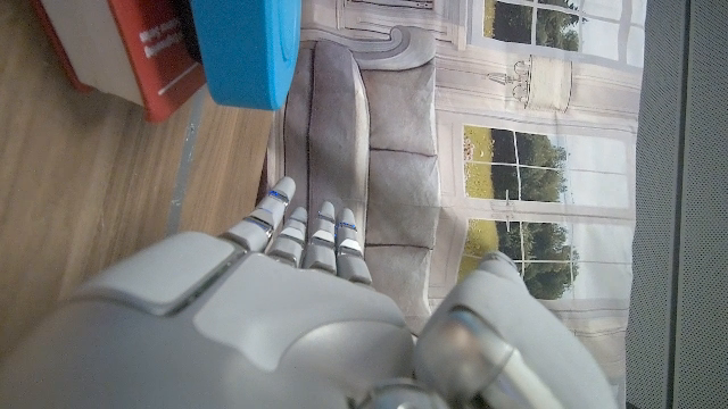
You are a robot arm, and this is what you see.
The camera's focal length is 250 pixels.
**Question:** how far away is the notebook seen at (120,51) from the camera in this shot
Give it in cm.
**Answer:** 10.9 cm

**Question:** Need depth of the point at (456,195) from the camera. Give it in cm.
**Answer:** 53.6 cm

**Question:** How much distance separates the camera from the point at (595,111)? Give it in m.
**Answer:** 0.617 m

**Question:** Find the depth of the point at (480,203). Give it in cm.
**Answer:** 54.6 cm

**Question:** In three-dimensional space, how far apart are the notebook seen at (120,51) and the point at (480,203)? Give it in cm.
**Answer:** 56.3 cm

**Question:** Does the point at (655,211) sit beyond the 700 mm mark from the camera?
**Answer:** Yes

